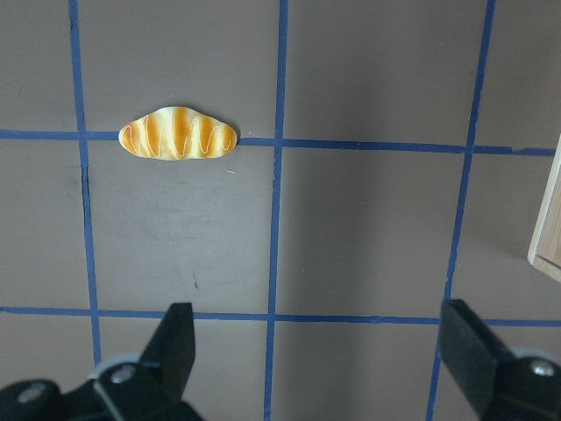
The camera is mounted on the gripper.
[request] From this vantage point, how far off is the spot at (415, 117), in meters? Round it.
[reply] 0.49 meters
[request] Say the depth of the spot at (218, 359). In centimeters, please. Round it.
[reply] 57 centimeters
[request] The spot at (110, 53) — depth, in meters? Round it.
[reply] 0.47 meters
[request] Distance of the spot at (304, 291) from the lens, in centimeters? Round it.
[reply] 55 centimeters
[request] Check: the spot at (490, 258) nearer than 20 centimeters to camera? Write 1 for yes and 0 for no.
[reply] 0
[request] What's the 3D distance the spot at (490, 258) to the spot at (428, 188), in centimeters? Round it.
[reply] 13 centimeters
